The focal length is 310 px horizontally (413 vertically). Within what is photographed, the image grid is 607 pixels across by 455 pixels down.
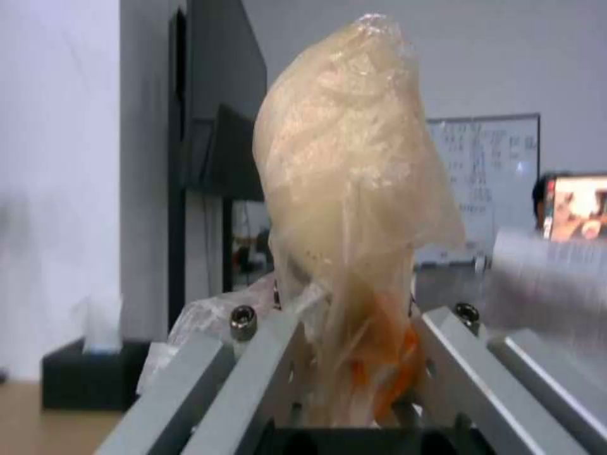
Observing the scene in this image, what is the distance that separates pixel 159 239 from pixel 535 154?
283.8 cm

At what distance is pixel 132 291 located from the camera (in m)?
0.860

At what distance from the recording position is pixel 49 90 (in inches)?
32.37

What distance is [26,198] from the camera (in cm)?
84.2

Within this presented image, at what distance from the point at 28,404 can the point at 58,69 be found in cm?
63.9

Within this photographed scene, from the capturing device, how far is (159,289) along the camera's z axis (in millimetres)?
978

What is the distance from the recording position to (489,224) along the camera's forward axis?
2596 millimetres

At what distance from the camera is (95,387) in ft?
2.329

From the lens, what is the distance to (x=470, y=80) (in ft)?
8.369

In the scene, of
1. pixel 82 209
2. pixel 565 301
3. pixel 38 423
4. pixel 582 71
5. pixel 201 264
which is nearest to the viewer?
pixel 565 301

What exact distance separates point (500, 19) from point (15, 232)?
316.8cm

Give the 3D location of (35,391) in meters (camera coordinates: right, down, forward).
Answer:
(-0.665, 0.308, 0.743)

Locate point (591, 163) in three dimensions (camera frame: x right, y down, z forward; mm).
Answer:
(2302, -370, 2431)

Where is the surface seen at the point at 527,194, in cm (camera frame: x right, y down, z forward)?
(188.0, -19.8, 256.6)

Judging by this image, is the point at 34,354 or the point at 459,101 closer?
the point at 34,354

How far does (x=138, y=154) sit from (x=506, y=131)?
2753 mm

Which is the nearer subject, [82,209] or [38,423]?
[38,423]

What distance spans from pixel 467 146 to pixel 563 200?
159.8 centimetres

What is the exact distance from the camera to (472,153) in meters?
2.578

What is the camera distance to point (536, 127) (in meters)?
2.468

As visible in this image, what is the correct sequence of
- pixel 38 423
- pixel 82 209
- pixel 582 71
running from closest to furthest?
pixel 38 423 < pixel 82 209 < pixel 582 71

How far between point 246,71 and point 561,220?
122.1 cm

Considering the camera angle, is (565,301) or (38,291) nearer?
(565,301)
